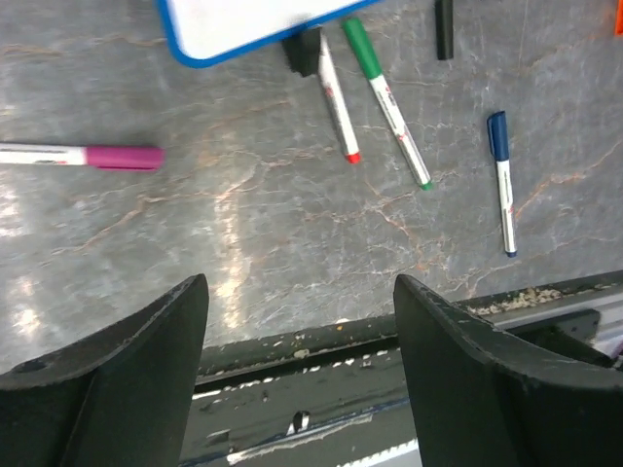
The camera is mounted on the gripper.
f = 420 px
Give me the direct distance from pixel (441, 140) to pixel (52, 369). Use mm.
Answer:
around 324 millimetres
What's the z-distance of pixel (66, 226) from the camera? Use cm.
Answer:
around 24.3 centimetres
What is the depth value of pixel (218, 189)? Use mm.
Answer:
around 276 millimetres
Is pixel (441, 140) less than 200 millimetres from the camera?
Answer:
nope
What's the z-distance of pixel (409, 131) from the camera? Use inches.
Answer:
around 12.5 inches
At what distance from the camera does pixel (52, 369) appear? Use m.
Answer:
around 0.074 metres
